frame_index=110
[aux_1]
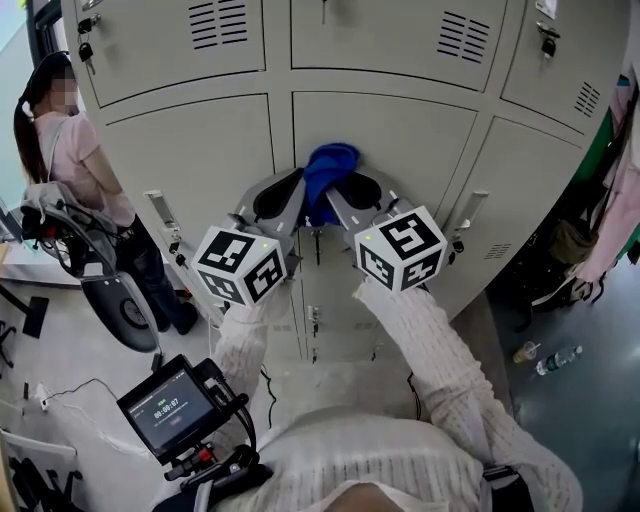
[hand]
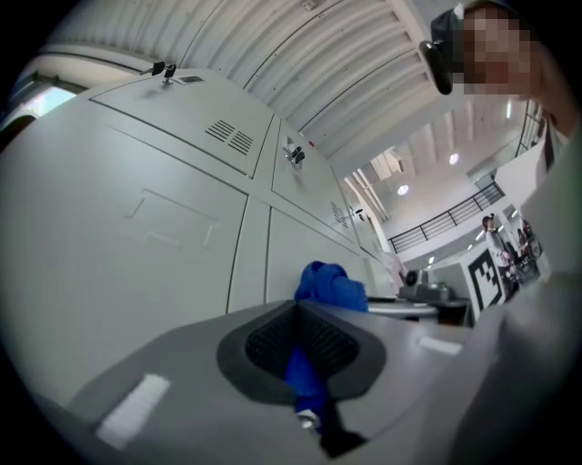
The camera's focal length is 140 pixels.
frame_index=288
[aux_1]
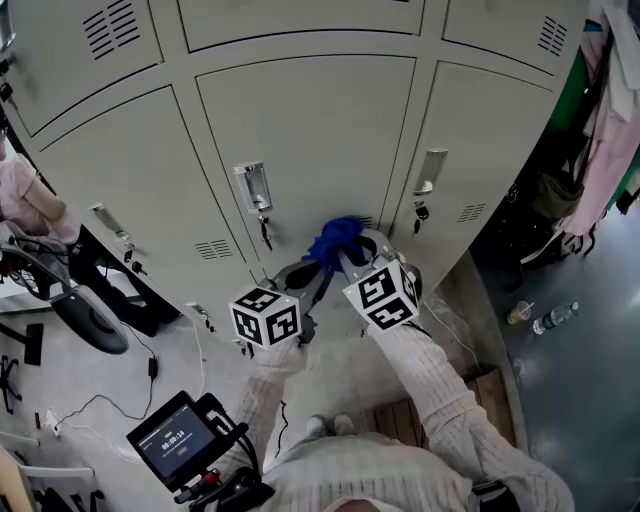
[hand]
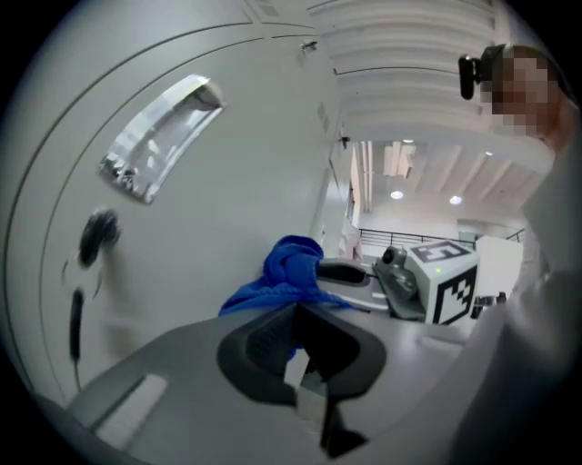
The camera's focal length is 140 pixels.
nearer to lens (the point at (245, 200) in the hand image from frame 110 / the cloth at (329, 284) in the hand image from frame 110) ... The cloth at (329, 284) in the hand image from frame 110.
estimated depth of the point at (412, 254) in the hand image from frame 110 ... 481.0 cm.
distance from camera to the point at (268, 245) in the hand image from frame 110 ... 13.7 cm.
